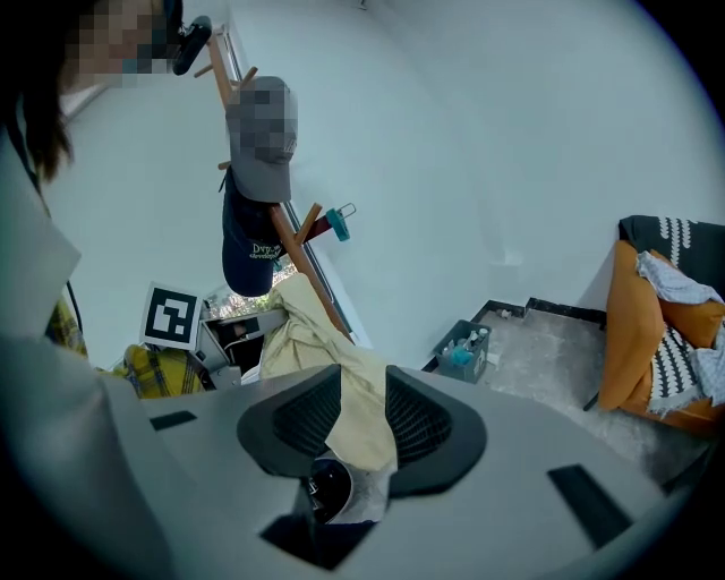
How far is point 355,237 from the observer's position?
1.954ft

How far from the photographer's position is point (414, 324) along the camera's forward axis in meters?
0.77

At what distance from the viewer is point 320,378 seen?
8.8 centimetres

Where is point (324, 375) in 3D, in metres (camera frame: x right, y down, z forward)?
(-0.023, 0.053, 0.093)

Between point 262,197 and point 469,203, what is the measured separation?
108.0 cm

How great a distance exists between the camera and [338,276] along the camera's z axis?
58.4 centimetres

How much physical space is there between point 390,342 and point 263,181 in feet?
2.31

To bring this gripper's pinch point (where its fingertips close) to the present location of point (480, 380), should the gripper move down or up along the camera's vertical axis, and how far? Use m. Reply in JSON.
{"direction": "down", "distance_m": 0.433}

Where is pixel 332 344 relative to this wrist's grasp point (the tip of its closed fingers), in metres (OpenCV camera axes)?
(-0.043, 0.041, 0.154)

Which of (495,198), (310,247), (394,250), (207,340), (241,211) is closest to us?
(207,340)

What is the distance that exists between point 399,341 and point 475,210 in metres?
0.92

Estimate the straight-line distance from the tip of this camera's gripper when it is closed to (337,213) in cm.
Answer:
26.4

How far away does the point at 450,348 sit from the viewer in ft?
2.31

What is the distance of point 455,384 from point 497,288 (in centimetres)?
129.6

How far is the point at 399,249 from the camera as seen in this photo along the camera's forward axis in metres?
0.69

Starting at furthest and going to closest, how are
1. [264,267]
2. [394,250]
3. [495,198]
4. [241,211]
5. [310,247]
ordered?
[495,198] > [394,250] > [310,247] > [264,267] > [241,211]

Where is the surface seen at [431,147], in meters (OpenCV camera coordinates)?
(0.348, -0.712, 0.716)

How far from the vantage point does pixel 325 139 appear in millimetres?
505

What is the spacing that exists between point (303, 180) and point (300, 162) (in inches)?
2.69

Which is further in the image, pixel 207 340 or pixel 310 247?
pixel 310 247

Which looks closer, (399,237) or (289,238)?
(289,238)

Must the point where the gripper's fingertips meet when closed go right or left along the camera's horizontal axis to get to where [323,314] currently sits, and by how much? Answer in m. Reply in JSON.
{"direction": "left", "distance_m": 0.059}

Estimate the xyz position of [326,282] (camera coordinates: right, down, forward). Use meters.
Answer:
(-0.125, -0.009, 0.571)

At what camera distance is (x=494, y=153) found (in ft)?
2.20

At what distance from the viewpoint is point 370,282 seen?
643 millimetres

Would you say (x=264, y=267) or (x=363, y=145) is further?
(x=363, y=145)

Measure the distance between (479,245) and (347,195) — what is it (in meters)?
0.89
